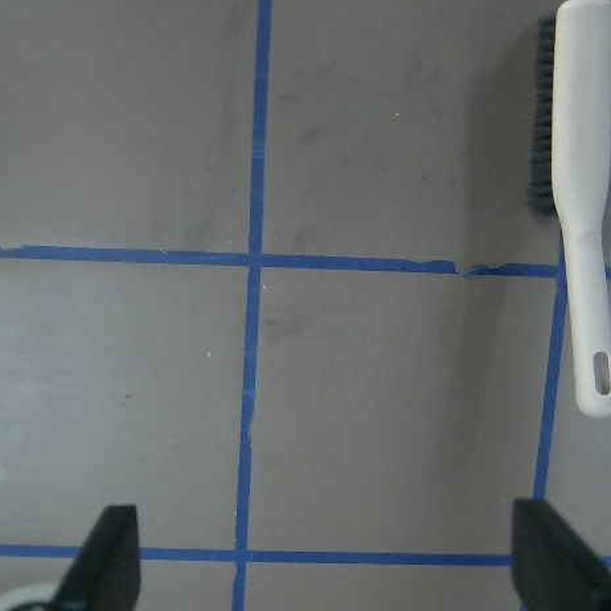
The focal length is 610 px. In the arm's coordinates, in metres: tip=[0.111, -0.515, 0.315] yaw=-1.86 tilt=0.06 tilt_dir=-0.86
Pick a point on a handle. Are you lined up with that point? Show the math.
Handle: pixel (595, 378)
Where the gripper would land: (283, 349)
Error right in the image: about 0.209 m
Error up in the image: about -0.017 m
Image right, in the arm's axes = (cos(yaw), sin(yaw)) = (cos(-1.86), sin(-1.86)) = (-0.285, -0.958)
Image up, in the arm's axes = (-sin(yaw), cos(yaw)) = (0.958, -0.285)
Move = error right * image right + error up * image up = 0.209 * (-0.285, -0.958) + (-0.017) * (0.958, -0.285) = (-0.076, -0.195) m
Goal = tip + move = (0.111, -0.515) + (-0.076, -0.195) = (0.035, -0.710) m
Distance to move = sqrt((-0.076)^2 + (-0.195)^2) = 0.209 m
Lined up (within 0.02 m)? 0.209 >= 0.02, so no
